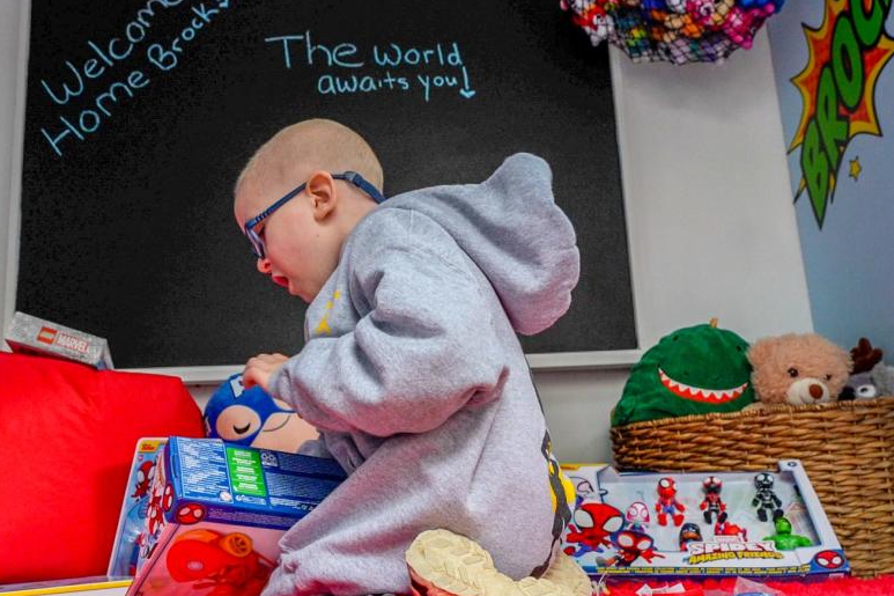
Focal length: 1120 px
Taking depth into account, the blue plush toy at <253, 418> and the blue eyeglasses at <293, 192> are 0.44 m apart.
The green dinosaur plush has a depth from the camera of 1.77 m.
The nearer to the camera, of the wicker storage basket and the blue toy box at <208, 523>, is the blue toy box.
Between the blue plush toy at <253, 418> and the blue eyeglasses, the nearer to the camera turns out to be the blue eyeglasses.
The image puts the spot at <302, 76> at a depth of 2.16 m.
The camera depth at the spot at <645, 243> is 2.07 m.
